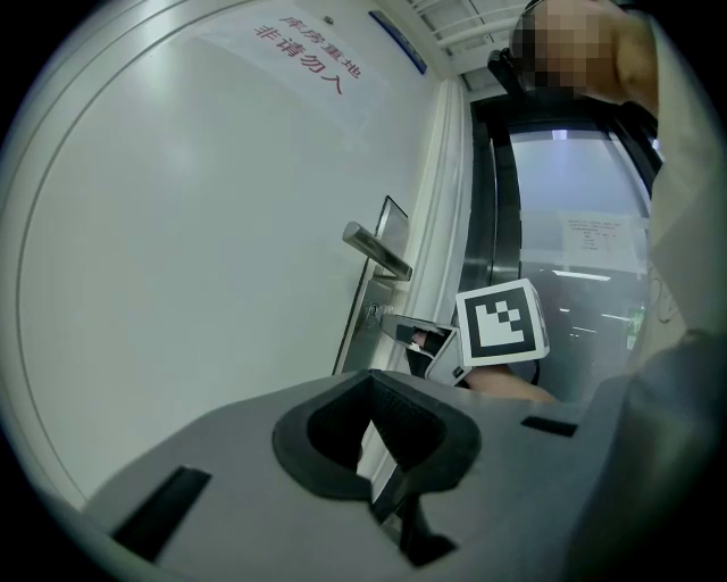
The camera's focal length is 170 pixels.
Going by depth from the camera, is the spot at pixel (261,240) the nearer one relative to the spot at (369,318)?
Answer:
Yes
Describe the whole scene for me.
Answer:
A fisheye view shows a pale door with a metal lever handle and a paper sign in Chinese. A hand-held device with a marker cube is near the lock below the handle, and a person whose face is blurred stands at the upper right. Behind them is a dark-framed glass panel with a notice on it.
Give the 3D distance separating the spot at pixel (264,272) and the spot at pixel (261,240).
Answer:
1.3 in
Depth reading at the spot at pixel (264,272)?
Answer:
6.6 in
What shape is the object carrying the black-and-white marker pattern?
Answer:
A cube
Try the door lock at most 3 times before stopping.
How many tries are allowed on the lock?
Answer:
3 tries
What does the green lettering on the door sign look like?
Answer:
The lettering on the door sign is red, not green, and is written in Chinese characters.
